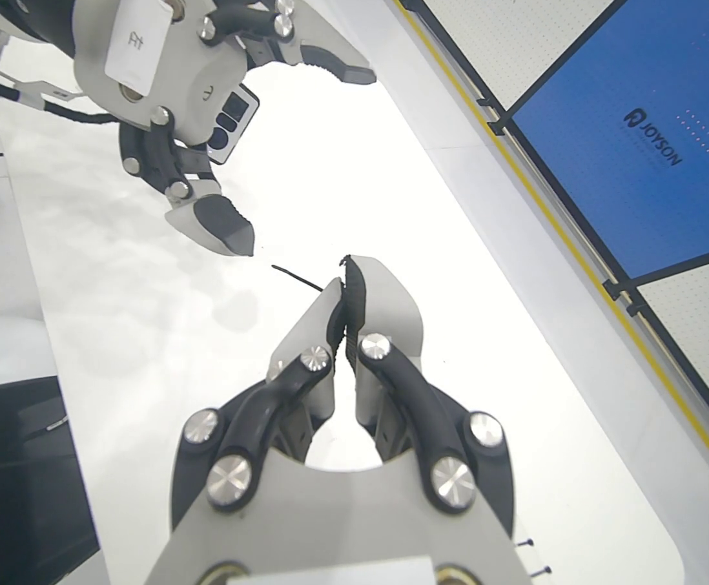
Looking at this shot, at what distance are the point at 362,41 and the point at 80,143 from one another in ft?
7.357

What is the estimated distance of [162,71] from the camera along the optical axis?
0.129m

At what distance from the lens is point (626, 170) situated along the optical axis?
67.92 inches

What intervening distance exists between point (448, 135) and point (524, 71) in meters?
0.743

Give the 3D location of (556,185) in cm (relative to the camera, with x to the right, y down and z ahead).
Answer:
(143.9, -76.4, 203.2)

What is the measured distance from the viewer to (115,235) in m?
0.276

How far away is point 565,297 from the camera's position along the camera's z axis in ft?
5.652

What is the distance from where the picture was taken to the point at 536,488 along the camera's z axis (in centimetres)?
37.5

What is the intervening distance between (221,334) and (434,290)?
296mm

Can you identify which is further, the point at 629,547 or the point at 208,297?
the point at 629,547

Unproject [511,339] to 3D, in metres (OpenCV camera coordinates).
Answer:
(0.251, 0.073, 0.463)

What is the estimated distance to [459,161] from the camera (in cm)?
181.9

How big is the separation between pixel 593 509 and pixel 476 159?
1.979 m

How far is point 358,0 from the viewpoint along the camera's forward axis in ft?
6.720

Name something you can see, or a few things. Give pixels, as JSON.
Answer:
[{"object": "zip tie", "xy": [297, 277]}]

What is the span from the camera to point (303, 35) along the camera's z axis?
136 mm

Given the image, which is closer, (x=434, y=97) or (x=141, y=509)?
(x=141, y=509)

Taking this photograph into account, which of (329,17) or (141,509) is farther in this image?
(329,17)
